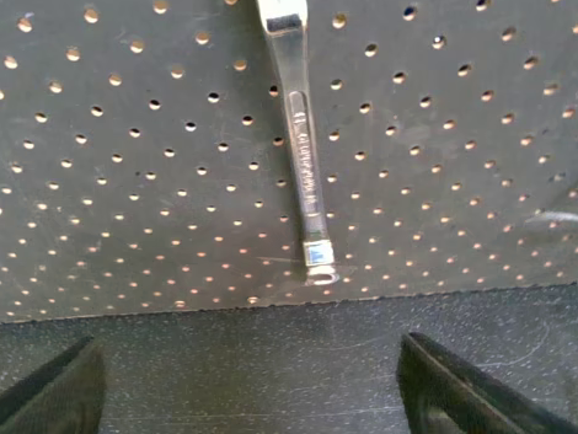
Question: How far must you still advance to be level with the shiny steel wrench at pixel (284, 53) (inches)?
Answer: 3.6 in

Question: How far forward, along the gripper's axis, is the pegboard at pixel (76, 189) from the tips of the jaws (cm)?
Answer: 11.4 cm

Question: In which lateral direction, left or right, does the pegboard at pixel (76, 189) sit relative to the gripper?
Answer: left

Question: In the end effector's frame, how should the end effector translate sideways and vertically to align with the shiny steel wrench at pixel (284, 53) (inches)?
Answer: right: 0.4 in and up: 2.4 in

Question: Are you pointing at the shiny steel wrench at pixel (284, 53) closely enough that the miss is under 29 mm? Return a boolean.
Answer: false

